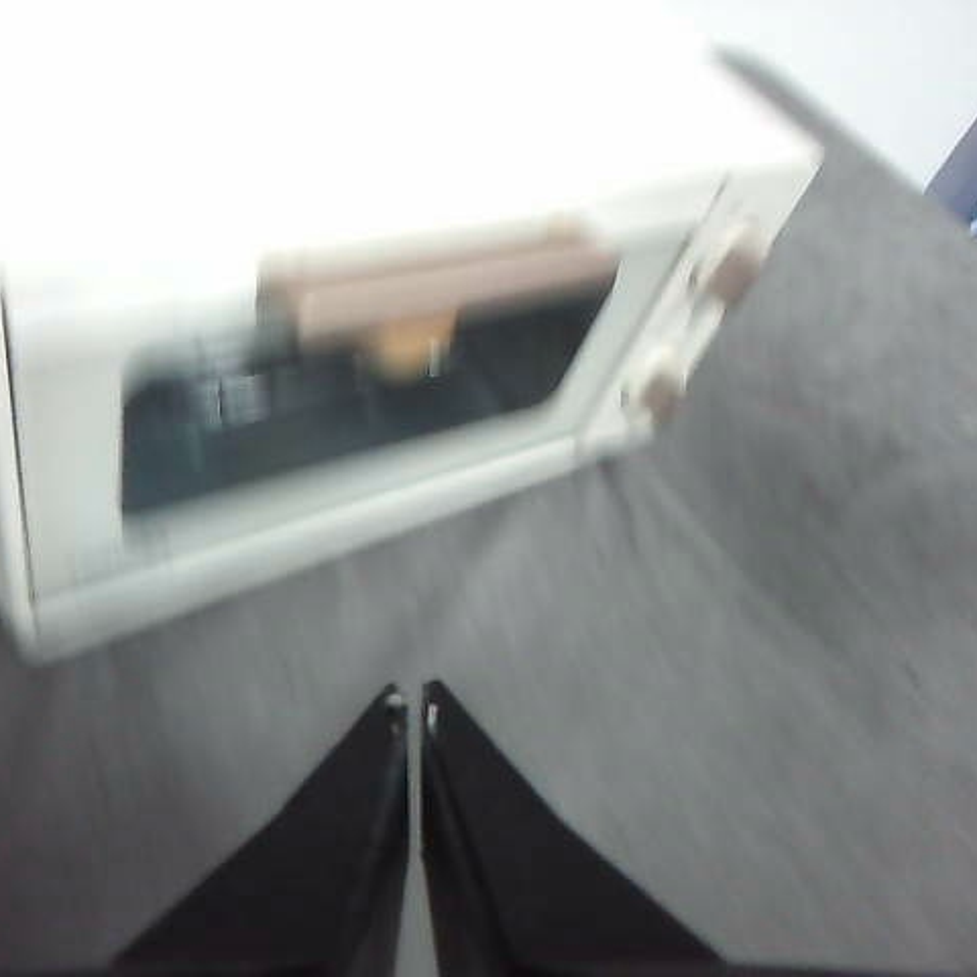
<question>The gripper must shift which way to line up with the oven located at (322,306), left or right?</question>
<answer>That's left.</answer>
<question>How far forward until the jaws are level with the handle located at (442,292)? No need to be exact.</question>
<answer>I'd say 20 cm.</answer>
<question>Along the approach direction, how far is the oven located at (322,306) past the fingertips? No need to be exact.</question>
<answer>About 17 cm along the axis.</answer>
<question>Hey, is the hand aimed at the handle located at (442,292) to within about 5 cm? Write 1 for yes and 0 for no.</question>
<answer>1</answer>
